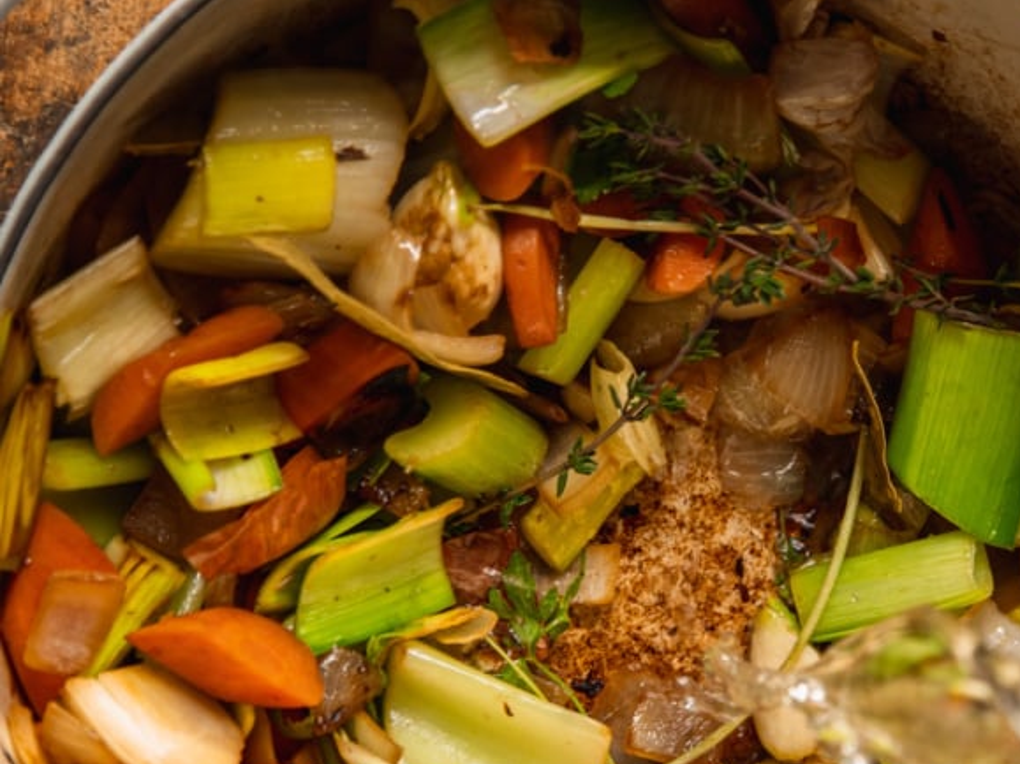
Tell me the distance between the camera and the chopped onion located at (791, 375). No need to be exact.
I'd estimate 20 inches.
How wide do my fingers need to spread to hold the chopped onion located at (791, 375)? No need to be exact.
1 inch or so.
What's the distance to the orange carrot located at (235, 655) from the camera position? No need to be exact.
I'd say 19 inches.
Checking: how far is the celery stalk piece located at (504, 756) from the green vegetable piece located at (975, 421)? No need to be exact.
~5 inches
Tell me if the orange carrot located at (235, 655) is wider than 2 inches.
No.
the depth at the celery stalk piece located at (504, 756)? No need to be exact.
The depth is 20 inches.
